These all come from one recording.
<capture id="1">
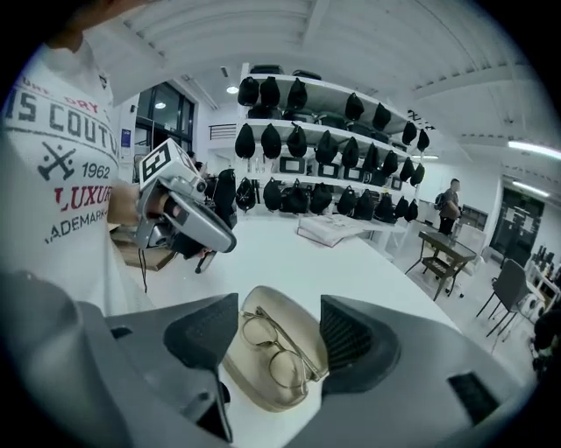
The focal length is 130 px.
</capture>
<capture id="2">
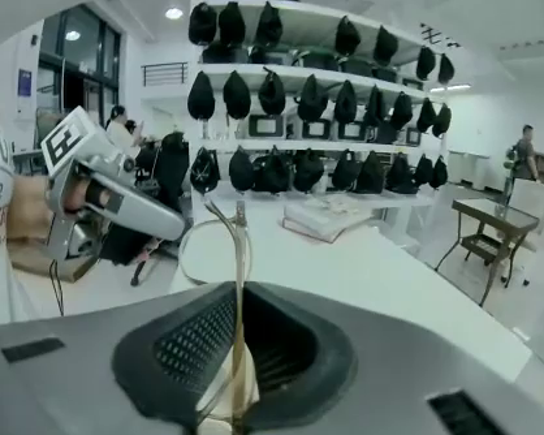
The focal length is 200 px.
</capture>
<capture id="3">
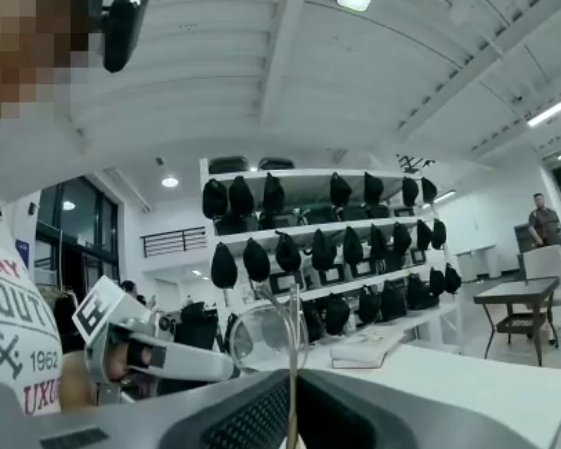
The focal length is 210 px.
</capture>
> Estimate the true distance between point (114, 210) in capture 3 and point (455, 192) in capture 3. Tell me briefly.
Somewhere around 363.0 inches.
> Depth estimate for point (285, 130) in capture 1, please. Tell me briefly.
Looks like 35.6 inches.
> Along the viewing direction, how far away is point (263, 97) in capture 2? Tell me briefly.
Approximately 35.8 inches.
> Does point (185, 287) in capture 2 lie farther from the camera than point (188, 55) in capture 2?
No
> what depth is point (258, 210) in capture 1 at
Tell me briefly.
47.4 inches from the camera.
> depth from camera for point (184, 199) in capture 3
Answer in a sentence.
Point (184, 199) in capture 3 sits about 274.0 inches away.
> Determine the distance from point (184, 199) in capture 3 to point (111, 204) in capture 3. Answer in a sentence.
That's roughly 91.4 inches.
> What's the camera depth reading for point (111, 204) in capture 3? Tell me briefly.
Approximately 210.5 inches.
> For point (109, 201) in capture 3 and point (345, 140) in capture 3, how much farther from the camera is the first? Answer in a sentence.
Depth difference is 111.6 inches.
